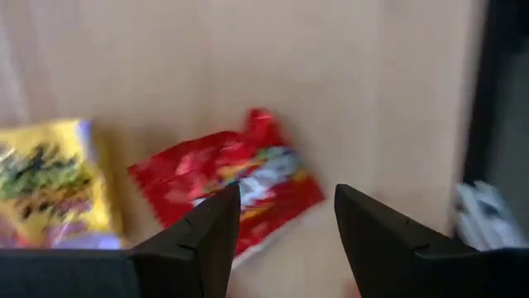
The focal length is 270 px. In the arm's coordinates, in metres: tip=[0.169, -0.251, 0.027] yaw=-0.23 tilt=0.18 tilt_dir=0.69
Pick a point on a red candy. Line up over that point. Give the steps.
Red candy: pixel (258, 174)
Going straight down, the gripper lands at: (279, 176)
Gap right in the image ≈ -0.011 m
Gap up in the image ≈ 0.003 m
Image right, in the arm's axes = (cos(yaw), sin(yaw)) = (cos(-0.23), sin(-0.23)) = (0.974, -0.228)
Image up, in the arm's axes = (-sin(yaw), cos(yaw)) = (0.228, 0.974)
Move = gap right · image right + gap up · image up = -0.011 · (0.974, -0.228) + 0.003 · (0.228, 0.974) = (-0.010, 0.005) m
New position = tip + move = (0.169, -0.251) + (-0.010, 0.005) = (0.159, -0.246) m
Distance to move = √((-0.010)² + 0.005²) = 0.011 m
Lined up already (within 0.02 m)? 0.011 < 0.02, so yes
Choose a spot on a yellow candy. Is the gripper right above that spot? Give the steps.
Yellow candy: pixel (52, 184)
Going straight down, the gripper lands at: (279, 176)
Gap right in the image ≈ -0.106 m
Gap up in the image ≈ 0.002 m
Image right, in the arm's axes = (cos(yaw), sin(yaw)) = (cos(-0.23), sin(-0.23)) = (0.974, -0.228)
Image up, in the arm's axes = (-sin(yaw), cos(yaw)) = (0.228, 0.974)
Move = gap right · image right + gap up · image up = -0.106 · (0.974, -0.228) + 0.002 · (0.228, 0.974) = (-0.103, 0.026) m
New position = tip + move = (0.169, -0.251) + (-0.103, 0.026) = (0.066, -0.225) m
Distance to move = √((-0.103)² + 0.026²) = 0.106 m
Lined up (within 0.02 m)? 0.106 ≥ 0.02, so no
